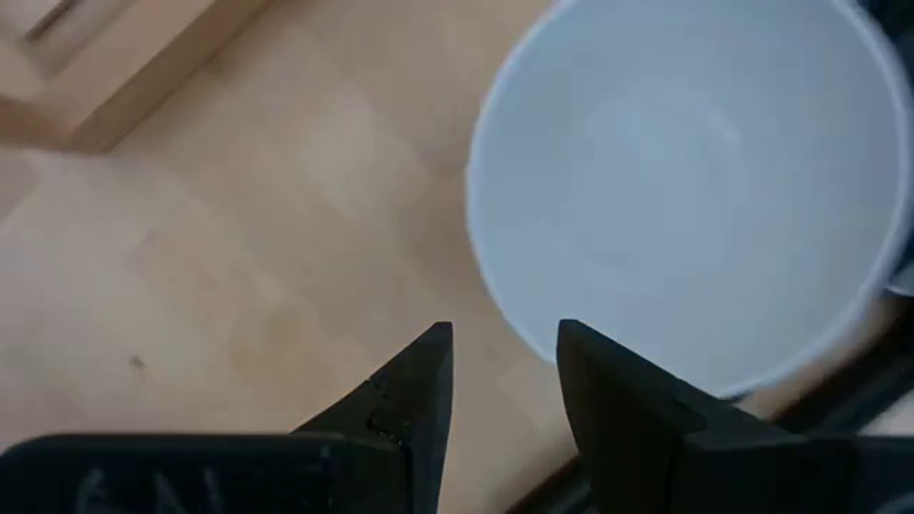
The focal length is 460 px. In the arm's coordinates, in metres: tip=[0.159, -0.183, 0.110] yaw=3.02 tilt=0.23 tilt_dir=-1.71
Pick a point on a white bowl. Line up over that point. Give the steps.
White bowl: at (686, 170)
Spot straight below the gripper: (480, 268)
Offset right in the picture ~ 0.096 m
Offset up in the picture ~ 0.047 m
Picture right, in the arm's axes = (cos(yaw), sin(yaw)) = (cos(3.02), sin(3.02)) = (-0.993, 0.121)
Picture up, in the arm's axes = (-sin(yaw), cos(yaw)) = (-0.121, -0.993)
Move = offset right * picture right + offset up * picture up = 0.096 * (-0.993, 0.121) + 0.047 * (-0.121, -0.993) = (-0.101, -0.035) m
Target = tip + move = (0.159, -0.183) + (-0.101, -0.035) = (0.058, -0.218) m
Distance to move = sqrt((-0.101)**2 + (-0.035)**2) = 0.107 m
Lined up to begin with (within 0.02 m)? 0.107 >= 0.02, so no
